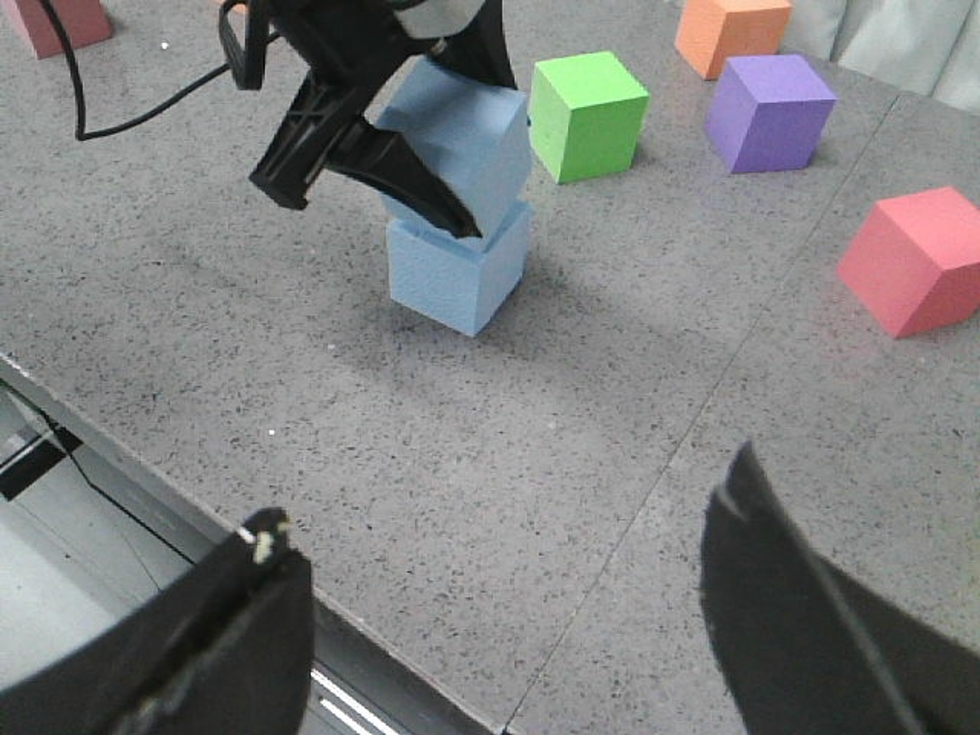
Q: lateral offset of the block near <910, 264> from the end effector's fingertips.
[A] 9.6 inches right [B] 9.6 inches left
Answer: [A] 9.6 inches right
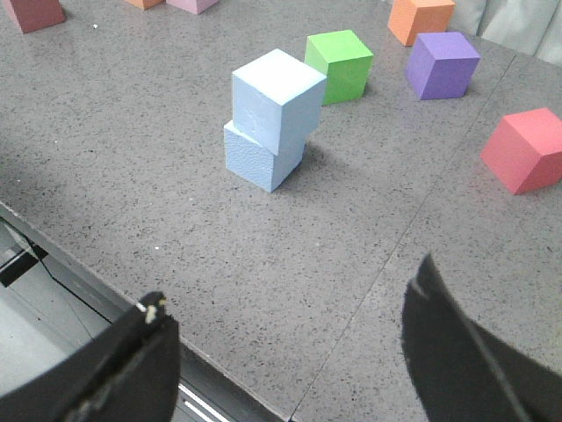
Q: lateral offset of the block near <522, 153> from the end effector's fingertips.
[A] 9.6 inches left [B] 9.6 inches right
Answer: [B] 9.6 inches right
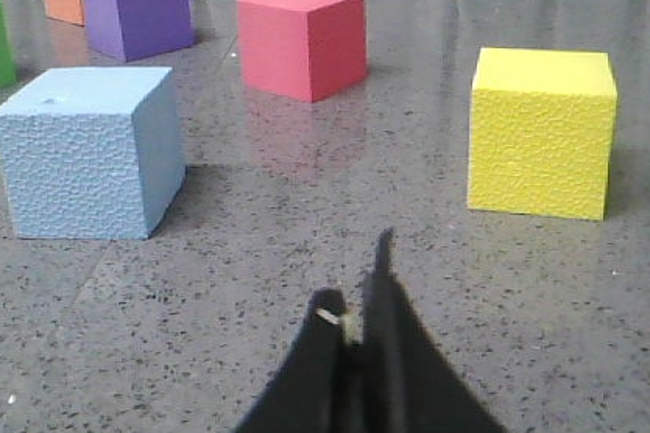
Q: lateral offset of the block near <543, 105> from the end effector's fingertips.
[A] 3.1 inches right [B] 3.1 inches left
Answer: [A] 3.1 inches right
